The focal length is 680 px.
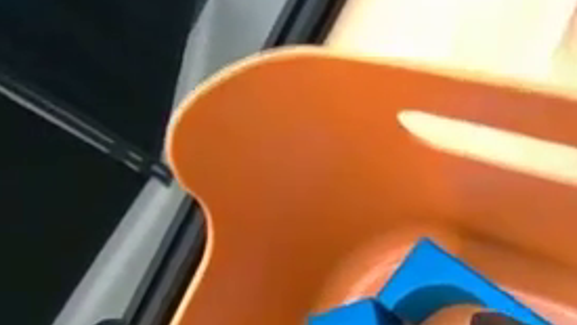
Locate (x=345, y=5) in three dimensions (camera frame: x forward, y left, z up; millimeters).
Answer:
(362, -28, 79)

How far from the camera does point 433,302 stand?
0.258 m

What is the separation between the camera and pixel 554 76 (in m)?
0.289

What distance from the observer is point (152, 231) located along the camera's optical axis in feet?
4.879

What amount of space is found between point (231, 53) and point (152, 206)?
398mm

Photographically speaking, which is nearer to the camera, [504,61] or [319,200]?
[319,200]

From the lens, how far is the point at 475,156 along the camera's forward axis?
0.203 m

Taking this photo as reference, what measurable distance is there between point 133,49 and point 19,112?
33.5 cm

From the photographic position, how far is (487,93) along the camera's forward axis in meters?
0.169

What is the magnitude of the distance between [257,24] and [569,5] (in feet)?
4.380

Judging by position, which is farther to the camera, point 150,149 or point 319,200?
point 150,149

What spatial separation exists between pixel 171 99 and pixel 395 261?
54.74 inches

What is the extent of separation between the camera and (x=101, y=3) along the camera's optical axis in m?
1.455

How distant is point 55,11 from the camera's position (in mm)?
1348

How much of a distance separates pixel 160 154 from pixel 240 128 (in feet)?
4.490

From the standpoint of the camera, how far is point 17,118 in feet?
4.193

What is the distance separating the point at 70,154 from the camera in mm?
1382

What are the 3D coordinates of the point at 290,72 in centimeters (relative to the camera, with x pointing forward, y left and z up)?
(20.7, 0.0, 2.6)

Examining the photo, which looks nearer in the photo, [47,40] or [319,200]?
[319,200]

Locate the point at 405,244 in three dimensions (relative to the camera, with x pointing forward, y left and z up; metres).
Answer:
(0.276, -0.047, -0.033)

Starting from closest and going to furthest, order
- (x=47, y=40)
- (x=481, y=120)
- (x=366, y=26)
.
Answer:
(x=481, y=120), (x=366, y=26), (x=47, y=40)

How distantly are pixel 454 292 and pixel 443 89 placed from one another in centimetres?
9.5

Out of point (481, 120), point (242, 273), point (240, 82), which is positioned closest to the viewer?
point (481, 120)
